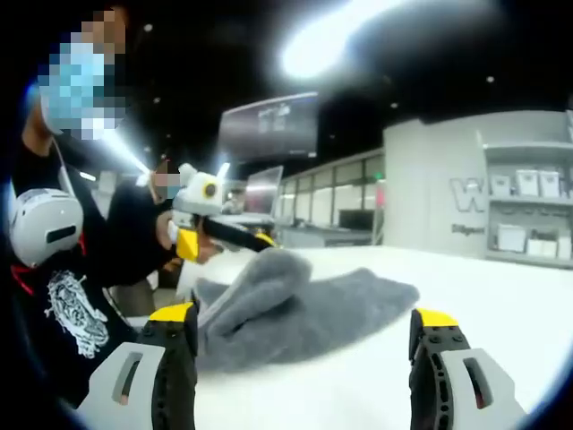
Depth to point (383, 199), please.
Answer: 284.8cm
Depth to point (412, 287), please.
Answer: 28.4cm
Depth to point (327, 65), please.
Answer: 177.5cm
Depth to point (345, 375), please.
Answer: 13.0cm
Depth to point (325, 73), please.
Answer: 191.7cm
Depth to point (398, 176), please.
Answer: 269.7cm
